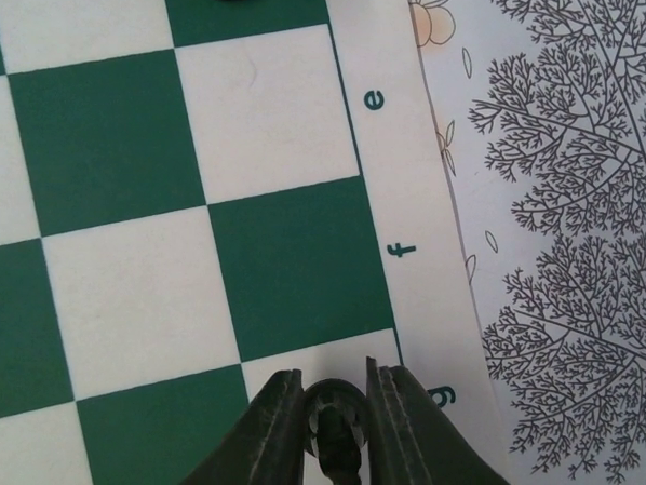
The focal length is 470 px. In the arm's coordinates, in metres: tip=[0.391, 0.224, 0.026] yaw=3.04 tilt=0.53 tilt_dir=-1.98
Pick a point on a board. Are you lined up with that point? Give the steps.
Board: pixel (166, 230)
Going straight down, the gripper lands at: (339, 384)
Offset right in the image ≈ -0.039 m
Offset up in the image ≈ 0.034 m
Image right, in the arm's axes = (cos(yaw), sin(yaw)) = (cos(3.04), sin(3.04)) = (-0.995, 0.101)
Image up, in the arm's axes = (-sin(yaw), cos(yaw)) = (-0.101, -0.995)
Move = offset right × image right + offset up × image up = -0.039 × (-0.995, 0.101) + 0.034 × (-0.101, -0.995) = (0.035, -0.038) m
Target = tip + move = (0.391, 0.224) + (0.035, -0.038) = (0.426, 0.186) m
Distance to move = √(0.035² + (-0.038)²) = 0.052 m
Lined up (within 0.02 m)? 0.052 ≥ 0.02, so no
